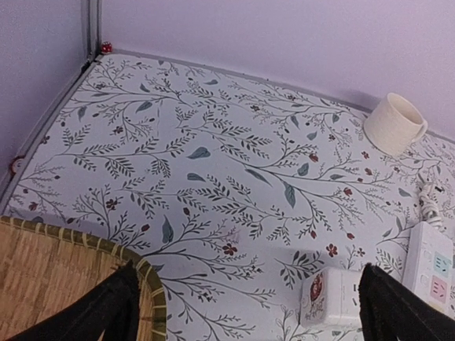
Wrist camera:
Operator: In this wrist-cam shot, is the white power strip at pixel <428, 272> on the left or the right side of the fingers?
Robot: Right.
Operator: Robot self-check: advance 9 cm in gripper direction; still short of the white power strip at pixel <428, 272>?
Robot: Yep.
